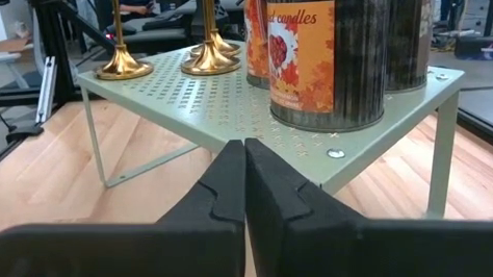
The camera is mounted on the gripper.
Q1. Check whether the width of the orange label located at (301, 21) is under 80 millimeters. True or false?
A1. true

